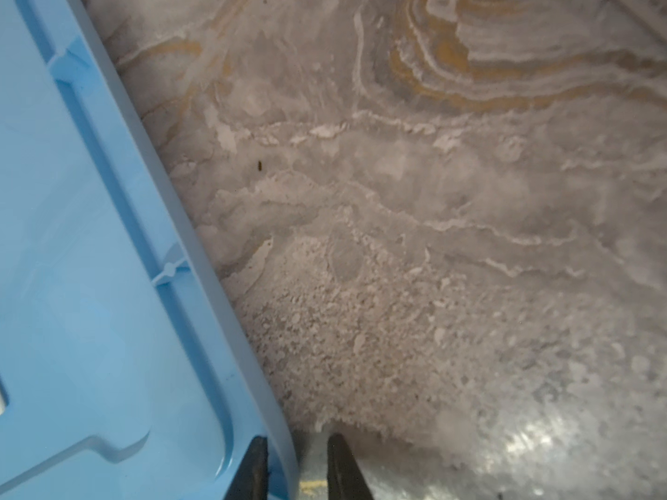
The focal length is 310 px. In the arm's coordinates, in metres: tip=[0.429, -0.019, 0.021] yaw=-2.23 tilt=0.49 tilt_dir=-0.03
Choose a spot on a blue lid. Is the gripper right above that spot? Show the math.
Blue lid: at (37, 264)
Spot straight below the gripper: (300, 437)
Gap right in the image ≈ -0.097 m
Gap up in the image ≈ 0.052 m
Image right, in the arm's axes = (cos(yaw), sin(yaw)) = (cos(-2.23), sin(-2.23)) = (-0.612, -0.790)
Image up, in the arm's axes = (-sin(yaw), cos(yaw)) = (0.790, -0.612)
Move = gap right × image right + gap up × image up = -0.097 × (-0.612, -0.790) + 0.052 × (0.790, -0.612) = (0.100, 0.045) m
New position = tip + move = (0.429, -0.019) + (0.100, 0.045) = (0.529, 0.026) m
Length of the move = √(0.100² + 0.045²) = 0.110 m
Lined up (within 0.02 m)? 0.110 ≥ 0.02, so no
